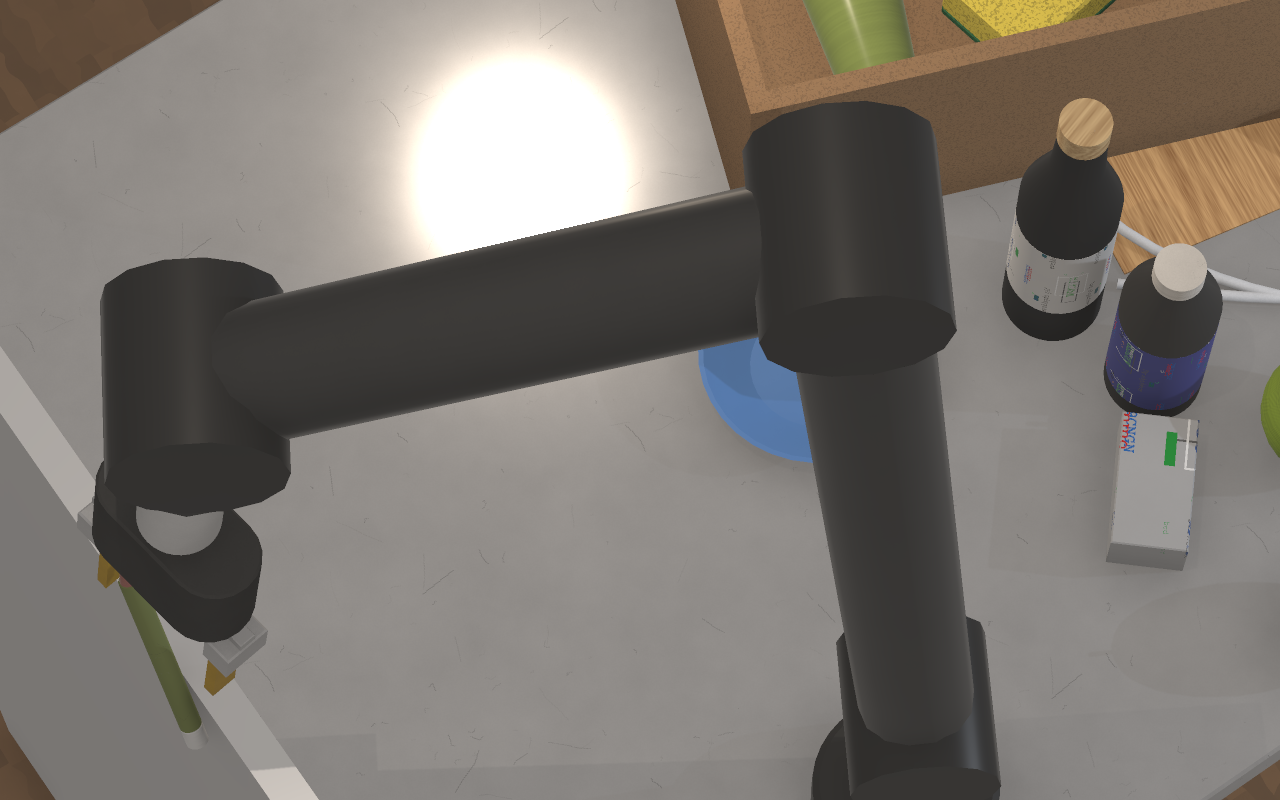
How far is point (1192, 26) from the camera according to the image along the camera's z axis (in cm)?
256.7

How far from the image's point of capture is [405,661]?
2580 mm

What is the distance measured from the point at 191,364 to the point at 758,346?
0.779 metres

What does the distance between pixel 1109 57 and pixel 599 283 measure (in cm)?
79.6

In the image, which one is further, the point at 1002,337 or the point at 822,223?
the point at 1002,337

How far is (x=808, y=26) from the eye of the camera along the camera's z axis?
2.737 m

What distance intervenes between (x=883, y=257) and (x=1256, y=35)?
86.2cm

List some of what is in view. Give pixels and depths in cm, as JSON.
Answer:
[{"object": "box", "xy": [1152, 491], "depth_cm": 258.5}]

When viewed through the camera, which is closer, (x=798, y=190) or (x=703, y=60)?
(x=798, y=190)

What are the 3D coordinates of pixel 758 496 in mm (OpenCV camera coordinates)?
(70, 57, 2620)

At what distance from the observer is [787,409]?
2637 mm

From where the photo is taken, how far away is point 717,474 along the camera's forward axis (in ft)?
8.613

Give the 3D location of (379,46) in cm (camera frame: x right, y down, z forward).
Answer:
(-16.0, -21.7, 273.7)

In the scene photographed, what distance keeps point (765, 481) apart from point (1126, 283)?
245 mm

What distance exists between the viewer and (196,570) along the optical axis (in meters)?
2.074

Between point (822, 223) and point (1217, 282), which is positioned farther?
point (1217, 282)

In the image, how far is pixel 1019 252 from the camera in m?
2.582

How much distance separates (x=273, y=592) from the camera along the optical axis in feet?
8.520
